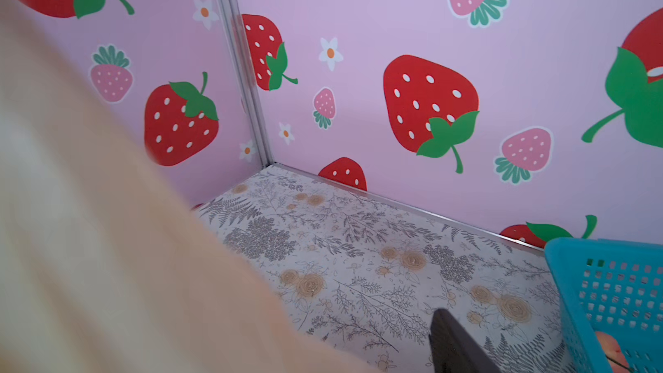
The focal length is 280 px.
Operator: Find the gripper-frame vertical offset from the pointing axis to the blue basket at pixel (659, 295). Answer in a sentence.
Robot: For the arm to point straight at the blue basket at pixel (659, 295), its up/down shift in the gripper frame is 169 mm down.
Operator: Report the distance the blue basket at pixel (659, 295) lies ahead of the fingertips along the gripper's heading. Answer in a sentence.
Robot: Counting only the direction the gripper points, the blue basket is ahead of the jaw tips by 149 mm.
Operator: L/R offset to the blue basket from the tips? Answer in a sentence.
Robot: The left/right gap between the gripper fingers and the blue basket measures 355 mm to the right.
